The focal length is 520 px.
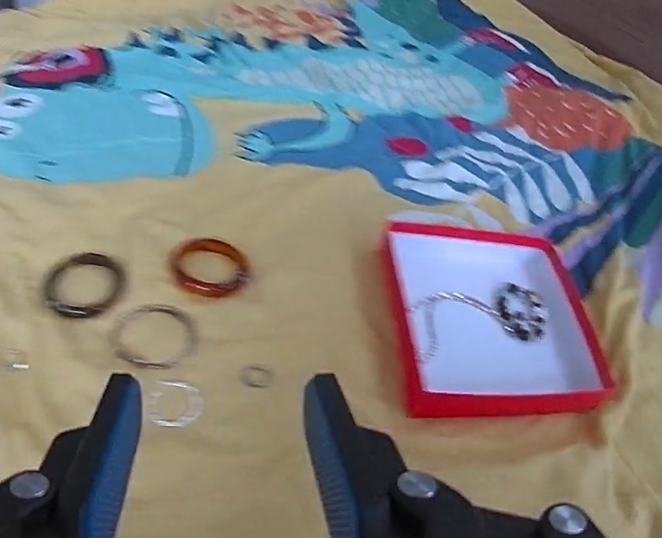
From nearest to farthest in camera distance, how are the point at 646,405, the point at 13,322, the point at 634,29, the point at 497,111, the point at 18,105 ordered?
the point at 13,322, the point at 646,405, the point at 18,105, the point at 497,111, the point at 634,29

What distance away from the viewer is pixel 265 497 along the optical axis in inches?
13.22

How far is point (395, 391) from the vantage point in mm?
424

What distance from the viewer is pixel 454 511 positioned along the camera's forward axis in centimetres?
7.6

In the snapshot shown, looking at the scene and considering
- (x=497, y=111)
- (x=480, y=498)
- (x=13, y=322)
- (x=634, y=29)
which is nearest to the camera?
(x=480, y=498)

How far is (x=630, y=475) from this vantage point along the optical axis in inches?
15.67

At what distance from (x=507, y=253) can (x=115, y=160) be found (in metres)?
0.481

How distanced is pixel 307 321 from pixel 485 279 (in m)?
0.211

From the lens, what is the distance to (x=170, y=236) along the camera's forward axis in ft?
1.664

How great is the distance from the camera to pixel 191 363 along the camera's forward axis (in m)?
0.410

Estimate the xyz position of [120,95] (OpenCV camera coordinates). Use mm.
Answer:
(-317, -270, 719)

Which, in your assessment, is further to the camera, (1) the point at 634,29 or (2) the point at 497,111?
(1) the point at 634,29

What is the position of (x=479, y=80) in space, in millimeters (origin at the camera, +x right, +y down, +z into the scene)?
(303, -359, 944)

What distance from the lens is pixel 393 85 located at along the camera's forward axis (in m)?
0.879

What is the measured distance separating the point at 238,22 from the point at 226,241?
72.7 centimetres

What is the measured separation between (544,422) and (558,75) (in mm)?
771

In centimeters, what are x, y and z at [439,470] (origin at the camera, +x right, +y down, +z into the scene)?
(8.9, 15.3, 37.4)

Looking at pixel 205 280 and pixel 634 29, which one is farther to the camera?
pixel 634 29

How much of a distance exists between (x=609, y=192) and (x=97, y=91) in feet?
2.634

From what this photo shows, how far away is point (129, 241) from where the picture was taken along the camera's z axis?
1.617 ft

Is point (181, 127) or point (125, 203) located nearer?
point (125, 203)

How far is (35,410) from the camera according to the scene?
1.105ft

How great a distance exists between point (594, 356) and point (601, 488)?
137 millimetres
